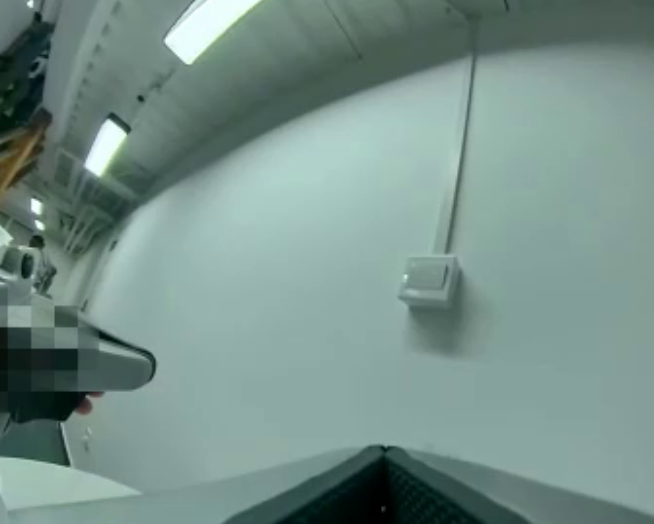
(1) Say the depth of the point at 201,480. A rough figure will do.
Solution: 24 inches
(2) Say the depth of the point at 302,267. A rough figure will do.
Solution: 29 inches
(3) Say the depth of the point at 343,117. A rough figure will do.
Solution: 41 inches
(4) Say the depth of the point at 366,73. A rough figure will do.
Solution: 46 inches
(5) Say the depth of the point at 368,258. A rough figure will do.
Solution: 24 inches
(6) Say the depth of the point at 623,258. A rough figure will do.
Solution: 12 inches
